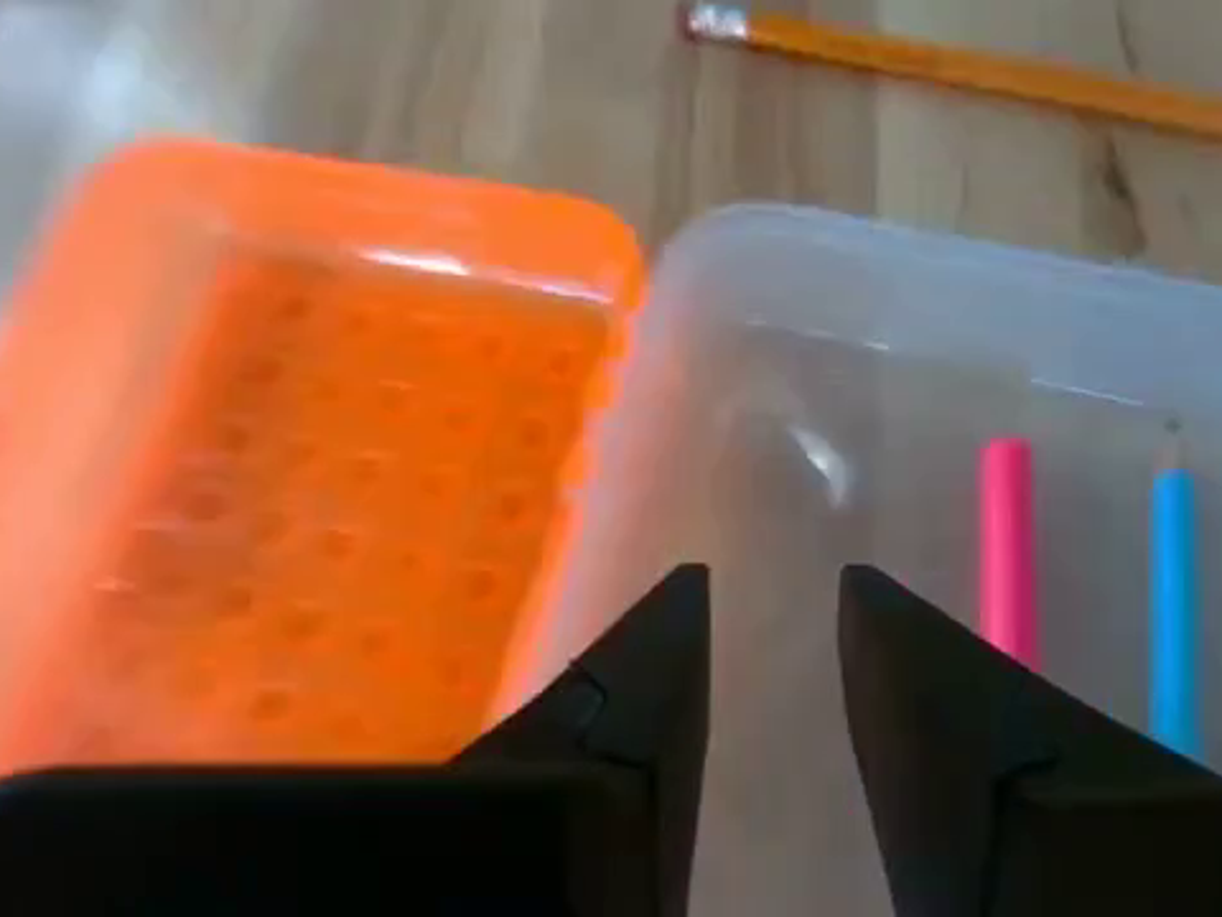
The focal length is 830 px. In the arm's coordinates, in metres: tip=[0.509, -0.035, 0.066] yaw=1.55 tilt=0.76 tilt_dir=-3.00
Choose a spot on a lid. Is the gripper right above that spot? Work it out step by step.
Lid: pixel (273, 485)
Going straight down, the gripper lands at: (806, 668)
Error right in the image: about -0.117 m
Error up in the image: about 0.043 m
Image right, in the arm's axes = (cos(yaw), sin(yaw)) = (cos(1.55), sin(1.55)) = (0.021, 1.000)
Image up, in the arm's axes = (-sin(yaw), cos(yaw)) = (-1.000, 0.021)
Move = error right * image right + error up * image up = -0.117 * (0.021, 1.000) + 0.043 * (-1.000, 0.021) = (-0.045, -0.116) m
New position = tip + move = (0.509, -0.035) + (-0.045, -0.116) = (0.464, -0.151) m
Length of the move = sqrt((-0.045)^2 + (-0.116)^2) = 0.124 m
Lined up (within 0.02 m)? 0.124 >= 0.02, so no
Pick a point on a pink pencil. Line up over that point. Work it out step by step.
Pink pencil: pixel (1006, 551)
Going straight down, the gripper lands at: (806, 668)
Error right in the image: about 0.039 m
Error up in the image: about 0.019 m
Image right, in the arm's axes = (cos(yaw), sin(yaw)) = (cos(1.55), sin(1.55)) = (0.021, 1.000)
Image up, in the arm's axes = (-sin(yaw), cos(yaw)) = (-1.000, 0.021)
Move = error right * image right + error up * image up = 0.039 * (0.021, 1.000) + 0.019 * (-1.000, 0.021) = (-0.018, 0.039) m
New position = tip + move = (0.509, -0.035) + (-0.018, 0.039) = (0.491, 0.004) m
Length of the move = sqrt((-0.018)^2 + 0.039^2) = 0.043 m
Already lined up (within 0.02 m)? 0.043 >= 0.02, so no
